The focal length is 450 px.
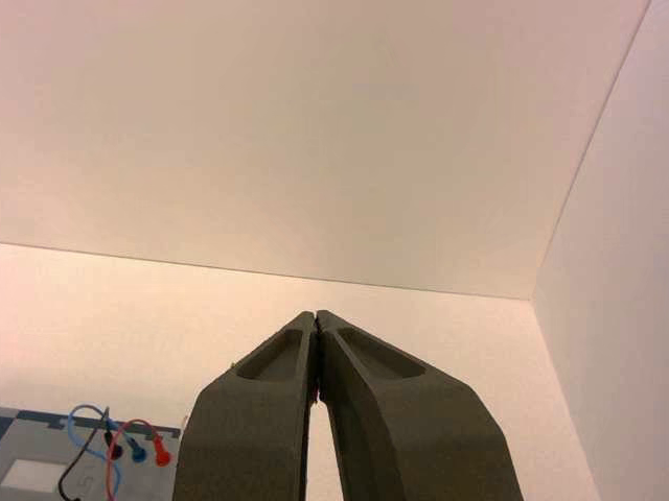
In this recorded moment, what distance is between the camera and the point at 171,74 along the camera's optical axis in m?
0.57

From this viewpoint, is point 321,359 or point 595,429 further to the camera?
point 595,429

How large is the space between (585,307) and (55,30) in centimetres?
75.5

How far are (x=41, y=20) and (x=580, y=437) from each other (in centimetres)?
83.9

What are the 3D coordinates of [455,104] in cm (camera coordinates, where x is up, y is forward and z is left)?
(18.1, 56.5, -14.8)

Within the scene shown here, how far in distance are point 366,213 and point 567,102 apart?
0.921 ft

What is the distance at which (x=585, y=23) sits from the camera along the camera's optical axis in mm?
508

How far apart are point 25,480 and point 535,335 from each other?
2.074 ft

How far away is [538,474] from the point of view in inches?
19.43

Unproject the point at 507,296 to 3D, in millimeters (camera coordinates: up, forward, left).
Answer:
(-72, 717, -266)

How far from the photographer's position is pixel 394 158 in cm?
60.8

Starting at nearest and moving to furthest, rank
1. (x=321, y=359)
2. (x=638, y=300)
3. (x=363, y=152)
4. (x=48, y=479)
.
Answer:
1. (x=321, y=359)
2. (x=48, y=479)
3. (x=638, y=300)
4. (x=363, y=152)

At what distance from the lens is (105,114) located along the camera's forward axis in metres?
0.60

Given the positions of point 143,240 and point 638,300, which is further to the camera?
point 143,240

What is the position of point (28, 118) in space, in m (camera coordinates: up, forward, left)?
(0.198, 0.616, 0.455)

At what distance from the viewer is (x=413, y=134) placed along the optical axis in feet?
1.93

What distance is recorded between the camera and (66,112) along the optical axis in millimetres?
606

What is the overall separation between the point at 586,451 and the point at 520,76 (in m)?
0.44

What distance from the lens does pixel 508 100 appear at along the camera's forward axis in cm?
55.8

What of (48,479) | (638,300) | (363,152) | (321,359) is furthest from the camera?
(363,152)

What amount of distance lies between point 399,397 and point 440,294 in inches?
25.56

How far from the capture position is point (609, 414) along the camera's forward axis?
0.50 metres
